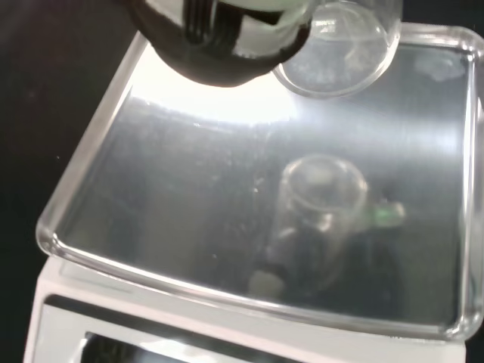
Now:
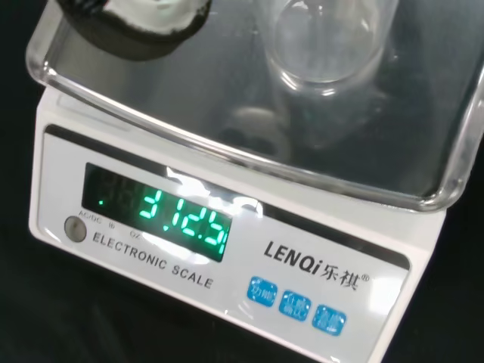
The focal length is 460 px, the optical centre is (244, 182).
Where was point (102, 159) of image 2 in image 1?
[103, 327]
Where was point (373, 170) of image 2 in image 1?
[390, 305]
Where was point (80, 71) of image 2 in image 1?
[87, 236]
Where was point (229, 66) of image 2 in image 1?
[233, 218]
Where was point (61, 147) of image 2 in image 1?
[60, 318]
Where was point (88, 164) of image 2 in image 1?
[87, 333]
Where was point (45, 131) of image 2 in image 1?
[45, 302]
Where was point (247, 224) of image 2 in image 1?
out of view
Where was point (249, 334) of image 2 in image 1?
out of view
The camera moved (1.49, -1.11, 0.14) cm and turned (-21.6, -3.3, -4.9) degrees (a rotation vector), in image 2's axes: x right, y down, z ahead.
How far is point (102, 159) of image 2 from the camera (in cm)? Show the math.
In image 1: (103, 327)
Lens distortion: small
Without the rotation = (103, 327) rotated by (21.6, 3.3, 4.9) degrees = (133, 138)
Parallax in x = 133 - 102 = 31 px
Pixels from centre = 133 - 244 = -111 px
Depth = (focal length × move right - pixels from centre × move ahead) / parallax = (460 × 1.49 - (-111) × 0.14) / 31 = (685.4 - (-15.54)) / 31 = 700.94 / 31 = 22.6 cm
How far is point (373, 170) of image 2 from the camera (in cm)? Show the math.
In image 1: (390, 305)
Lens distortion: small
Without the rotation = (390, 305) rotated by (21.6, 3.3, 4.9) degrees = (411, 142)
Parallax in x = 411 - 373 = 38 px
Pixels from centre = 411 - 244 = 167 px
Depth = (focal length × move right - pixels from centre × move ahead) / parallax = (460 × 1.49 - 167 × 0.14) / 38 = (685.4 - 23.38) / 38 = 662.02 / 38 = 17.4 cm
